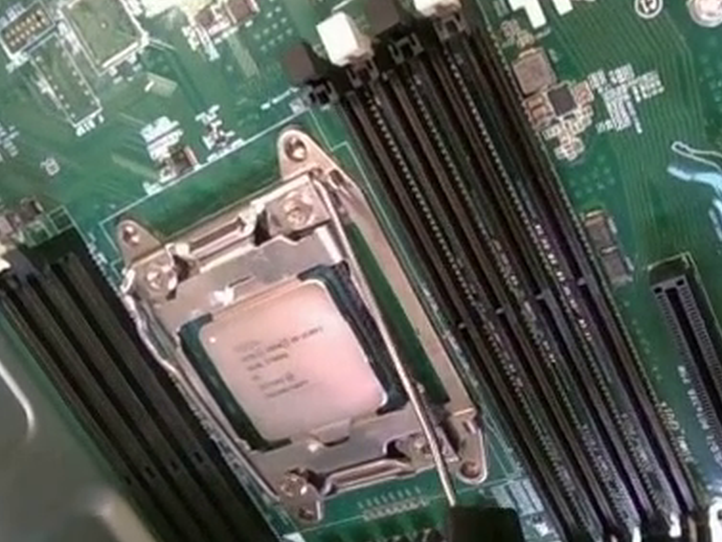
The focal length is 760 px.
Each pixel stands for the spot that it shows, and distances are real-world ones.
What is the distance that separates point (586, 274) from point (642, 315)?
18mm

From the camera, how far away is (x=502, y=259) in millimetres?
175

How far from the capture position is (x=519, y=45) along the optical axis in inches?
6.18

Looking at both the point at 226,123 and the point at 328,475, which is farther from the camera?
the point at 328,475

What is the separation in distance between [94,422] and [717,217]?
0.187 metres

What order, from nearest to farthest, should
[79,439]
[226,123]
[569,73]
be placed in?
[569,73] → [226,123] → [79,439]

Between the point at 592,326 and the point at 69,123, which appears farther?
the point at 69,123

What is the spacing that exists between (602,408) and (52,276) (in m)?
0.153

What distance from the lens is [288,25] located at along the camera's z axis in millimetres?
173

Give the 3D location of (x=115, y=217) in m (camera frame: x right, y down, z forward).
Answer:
(-0.065, -0.014, 0.209)

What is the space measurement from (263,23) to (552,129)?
0.225 feet

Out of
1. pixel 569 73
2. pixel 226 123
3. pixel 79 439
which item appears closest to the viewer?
pixel 569 73

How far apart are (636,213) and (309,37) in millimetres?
82

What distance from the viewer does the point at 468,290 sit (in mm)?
180

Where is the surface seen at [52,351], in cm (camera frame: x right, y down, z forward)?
(-9.1, 2.4, 23.0)

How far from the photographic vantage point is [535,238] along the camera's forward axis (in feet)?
0.558

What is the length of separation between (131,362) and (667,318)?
14.9 cm

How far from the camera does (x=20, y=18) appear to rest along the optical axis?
0.196 meters

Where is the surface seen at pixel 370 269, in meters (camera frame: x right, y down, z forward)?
(0.003, 0.000, 0.186)

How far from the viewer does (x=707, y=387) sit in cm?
16.1

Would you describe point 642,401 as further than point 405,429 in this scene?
No

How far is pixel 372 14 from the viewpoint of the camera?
147mm

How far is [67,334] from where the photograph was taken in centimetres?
22.6
